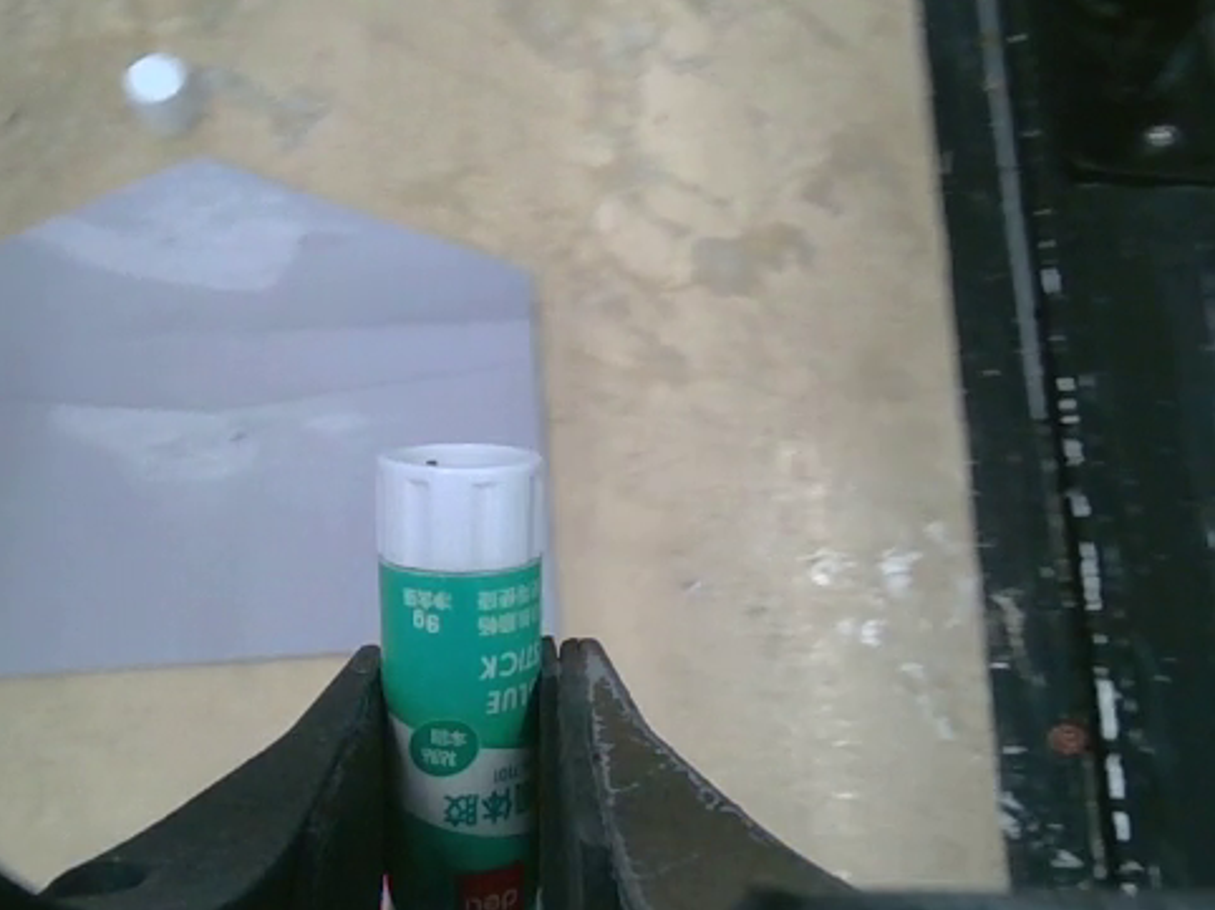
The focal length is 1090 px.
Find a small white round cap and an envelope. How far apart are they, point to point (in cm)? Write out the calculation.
Small white round cap: pixel (162, 86), depth ~ 37.8 cm
Envelope: pixel (155, 374), depth ~ 35.7 cm
Offset in the image plane ~ 10.3 cm
Depth offset = 37.8 - 35.7 = 2.1 cm
Distance = sqrt(offset in the image plane**2 + depth offset**2) = sqrt(10.3**2 + 2.1**2) = 10.5 cm
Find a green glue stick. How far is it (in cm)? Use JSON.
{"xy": [460, 490], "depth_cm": 11.9}
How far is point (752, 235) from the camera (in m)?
0.40
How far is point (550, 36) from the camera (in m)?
0.43
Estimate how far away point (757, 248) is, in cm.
40.1
